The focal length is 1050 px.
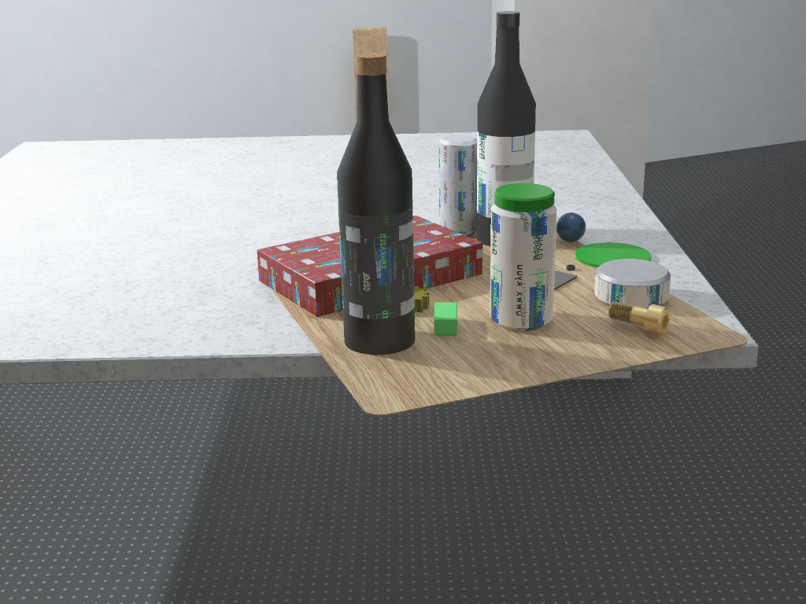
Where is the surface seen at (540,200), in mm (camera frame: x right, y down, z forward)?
(142, -105, 1091)

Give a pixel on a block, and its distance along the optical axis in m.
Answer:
(445, 318), 1.131 m

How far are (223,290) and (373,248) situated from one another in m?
0.302

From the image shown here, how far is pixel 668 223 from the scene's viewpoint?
3785 millimetres

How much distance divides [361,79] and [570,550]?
1203mm

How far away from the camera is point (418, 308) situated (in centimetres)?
120.1

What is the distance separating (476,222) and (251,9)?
8.215 ft

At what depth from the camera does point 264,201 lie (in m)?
1.644

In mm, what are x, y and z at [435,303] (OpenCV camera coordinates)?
(36, 1, 1174)

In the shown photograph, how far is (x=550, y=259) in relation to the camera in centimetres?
112.2

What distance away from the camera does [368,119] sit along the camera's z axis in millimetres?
1027

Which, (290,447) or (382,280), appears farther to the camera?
(290,447)

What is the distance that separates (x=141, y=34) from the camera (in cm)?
357.7

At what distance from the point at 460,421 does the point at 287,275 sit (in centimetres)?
125.8

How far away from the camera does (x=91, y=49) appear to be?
352.8 centimetres

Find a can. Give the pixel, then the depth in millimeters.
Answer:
(632, 282), 1181 millimeters

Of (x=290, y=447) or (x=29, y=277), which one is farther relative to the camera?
(x=290, y=447)

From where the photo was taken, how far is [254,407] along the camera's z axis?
251.1cm
